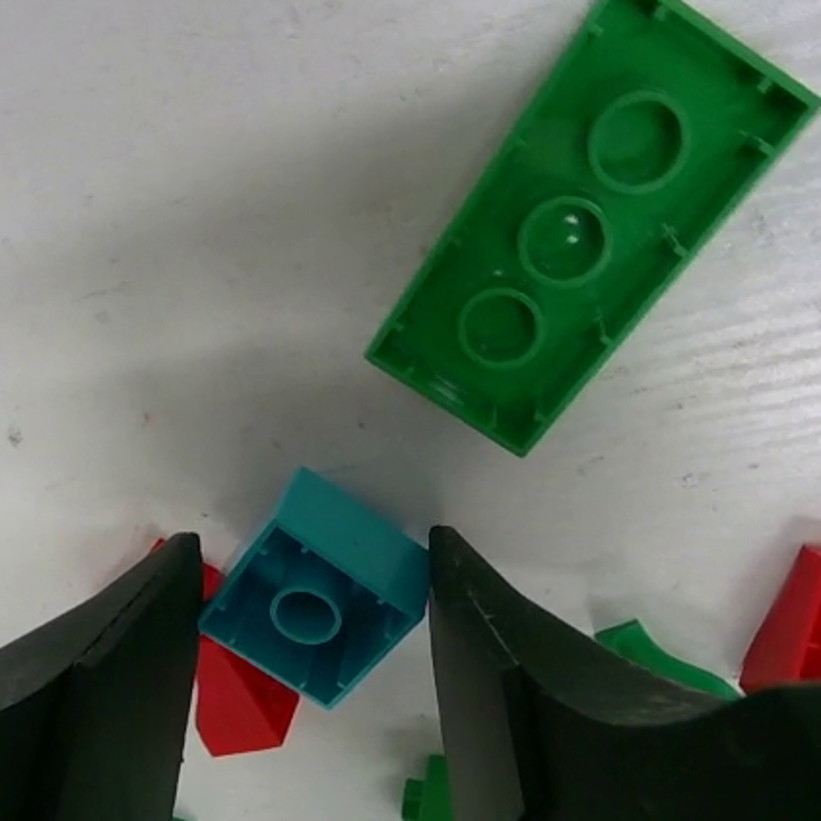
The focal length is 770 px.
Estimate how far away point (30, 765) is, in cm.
6.4
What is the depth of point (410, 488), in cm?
14.8
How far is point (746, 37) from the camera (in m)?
0.104
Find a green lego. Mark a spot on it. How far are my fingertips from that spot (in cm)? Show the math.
Where the fingertips would meet: pixel (316, 545), depth ≈ 14.9 cm
Green lego: pixel (656, 121), depth ≈ 10.3 cm
Forward = object depth - fingertip depth = 10.3 - 14.9 = -4.6 cm
Right of the fingertips ≈ 4.8 cm
Down from the fingertips ≈ -6.3 cm
Total distance = √(forward² + right² + down²) = √((-4.6)² + 4.8² + (-6.3)²) = 9.2 cm
